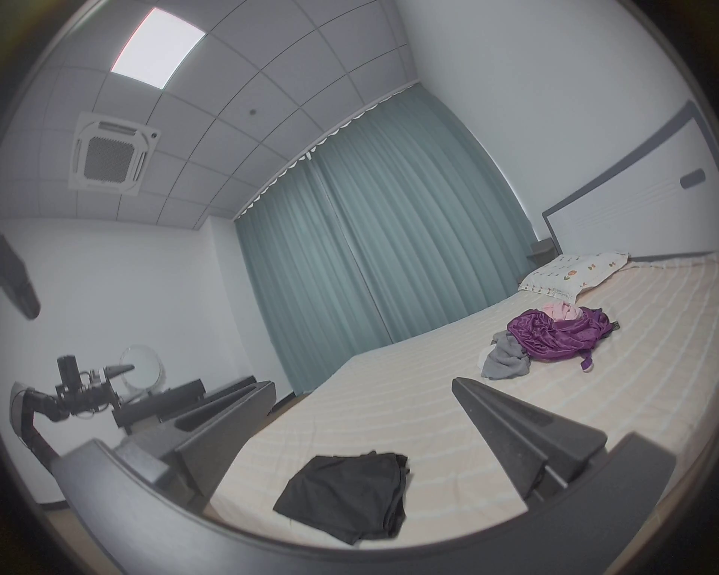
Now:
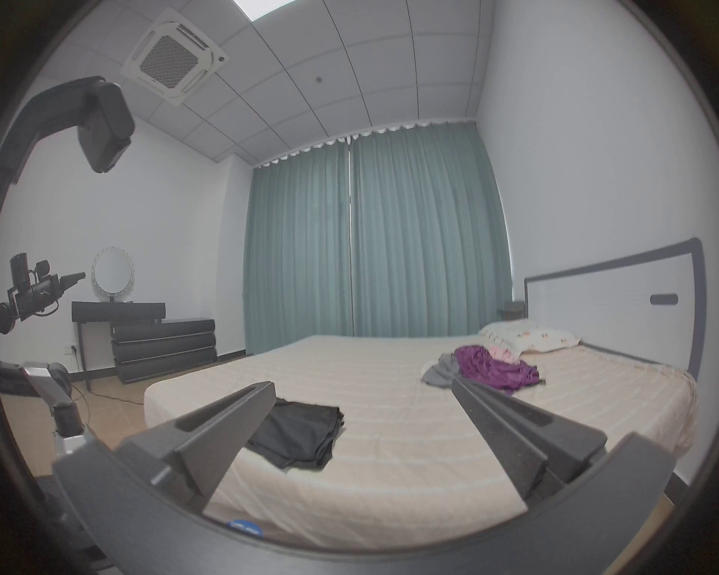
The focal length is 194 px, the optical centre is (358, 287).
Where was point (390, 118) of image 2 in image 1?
[337, 116]
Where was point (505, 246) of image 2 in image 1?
[506, 188]
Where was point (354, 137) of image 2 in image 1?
[312, 150]
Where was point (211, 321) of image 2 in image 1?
[251, 378]
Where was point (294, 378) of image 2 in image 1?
[342, 420]
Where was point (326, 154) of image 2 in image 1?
[294, 177]
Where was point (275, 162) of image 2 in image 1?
[251, 206]
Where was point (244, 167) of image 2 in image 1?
[224, 223]
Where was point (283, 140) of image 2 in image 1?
[248, 182]
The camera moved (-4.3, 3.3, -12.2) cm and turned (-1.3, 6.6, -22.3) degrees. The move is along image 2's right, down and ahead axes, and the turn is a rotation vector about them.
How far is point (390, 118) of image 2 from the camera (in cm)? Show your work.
Same point in image 1: (337, 116)
Lens distortion: too large to triangulate
Depth by eye: about 191.7 cm
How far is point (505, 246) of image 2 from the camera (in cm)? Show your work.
Same point in image 1: (506, 188)
Lens distortion: too large to triangulate
Depth by eye: about 168.2 cm
